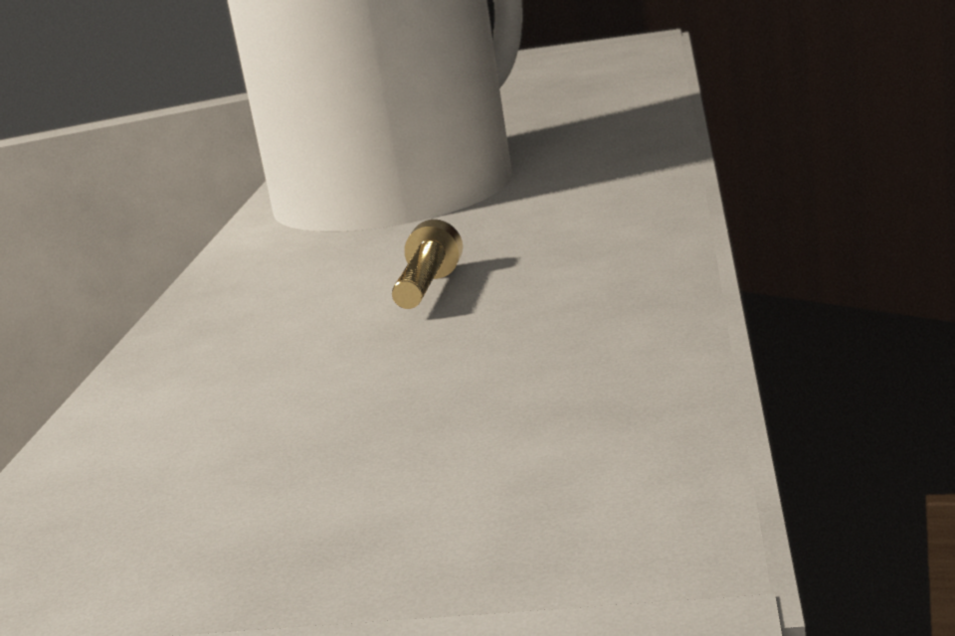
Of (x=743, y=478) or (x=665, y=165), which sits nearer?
(x=743, y=478)

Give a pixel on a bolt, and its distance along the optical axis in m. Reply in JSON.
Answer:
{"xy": [427, 260], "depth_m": 0.358}

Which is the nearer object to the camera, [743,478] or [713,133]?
[743,478]

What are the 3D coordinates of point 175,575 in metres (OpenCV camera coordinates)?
(-0.054, 0.046, 0.245)

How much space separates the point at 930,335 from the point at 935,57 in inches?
30.39

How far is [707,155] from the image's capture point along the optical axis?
0.452m

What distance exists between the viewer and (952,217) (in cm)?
381.0

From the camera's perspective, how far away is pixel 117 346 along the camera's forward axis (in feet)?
1.196

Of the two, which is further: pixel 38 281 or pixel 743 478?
pixel 38 281

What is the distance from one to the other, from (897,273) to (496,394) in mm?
3893

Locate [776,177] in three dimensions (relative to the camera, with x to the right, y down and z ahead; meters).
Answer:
(0.905, -0.426, 4.157)

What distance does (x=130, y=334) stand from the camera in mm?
372

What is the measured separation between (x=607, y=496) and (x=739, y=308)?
0.091 m

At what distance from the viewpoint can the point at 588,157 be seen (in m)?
0.473

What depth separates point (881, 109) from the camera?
383.9 cm

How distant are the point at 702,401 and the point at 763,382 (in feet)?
11.630

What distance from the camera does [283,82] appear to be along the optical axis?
42.3 cm

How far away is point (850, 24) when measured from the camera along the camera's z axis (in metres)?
3.811
